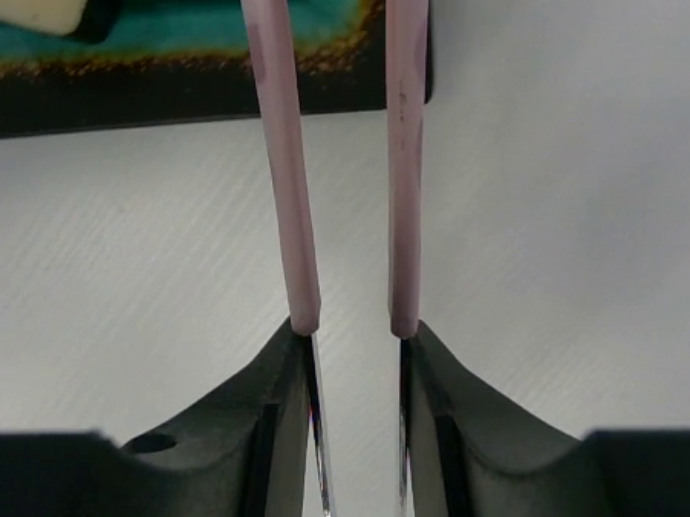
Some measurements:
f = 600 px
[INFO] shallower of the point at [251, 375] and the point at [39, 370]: point at [251, 375]
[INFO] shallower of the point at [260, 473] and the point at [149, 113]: point at [260, 473]
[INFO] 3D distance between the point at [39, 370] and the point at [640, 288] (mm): 255
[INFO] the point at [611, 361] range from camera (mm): 245
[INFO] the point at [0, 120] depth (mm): 213
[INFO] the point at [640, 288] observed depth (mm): 237
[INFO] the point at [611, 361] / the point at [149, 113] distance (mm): 205
